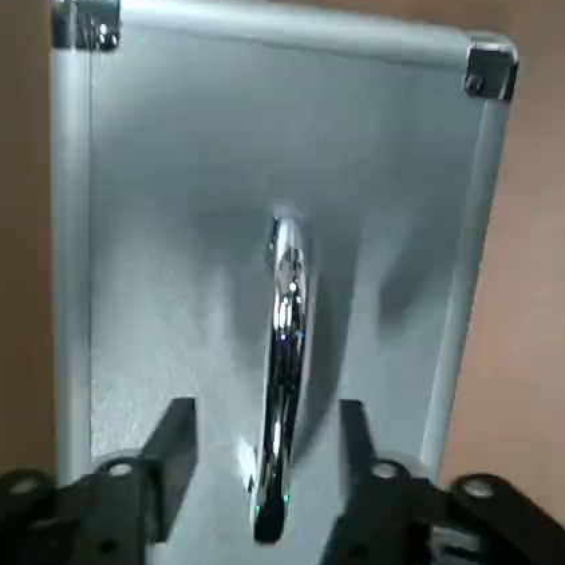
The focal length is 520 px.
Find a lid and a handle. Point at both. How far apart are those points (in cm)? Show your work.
Lid: pixel (162, 196), depth ≈ 16.2 cm
Handle: pixel (283, 317), depth ≈ 14.8 cm
Gap in the image plane ≈ 5.3 cm
Depth gap = 16.2 - 14.8 = 1.4 cm
Distance = √(gap in the image plane² + depth gap²) = √(5.3² + 1.4²) = 5.5 cm
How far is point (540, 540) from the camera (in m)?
0.086
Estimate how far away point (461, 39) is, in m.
0.161
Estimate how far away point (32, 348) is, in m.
0.333
